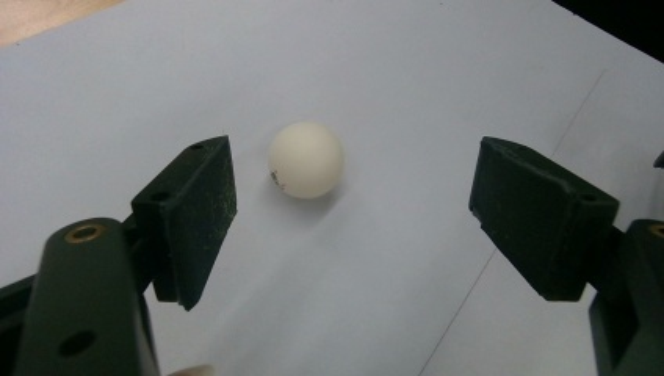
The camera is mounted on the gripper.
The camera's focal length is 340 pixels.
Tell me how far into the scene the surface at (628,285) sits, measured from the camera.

The depth is 6.4 cm.

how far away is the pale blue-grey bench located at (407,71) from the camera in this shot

Roughly 26.1 cm from the viewpoint.

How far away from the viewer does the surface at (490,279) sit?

About 18.8 cm from the camera.

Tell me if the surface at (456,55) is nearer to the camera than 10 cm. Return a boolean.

False

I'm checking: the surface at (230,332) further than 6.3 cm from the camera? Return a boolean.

True

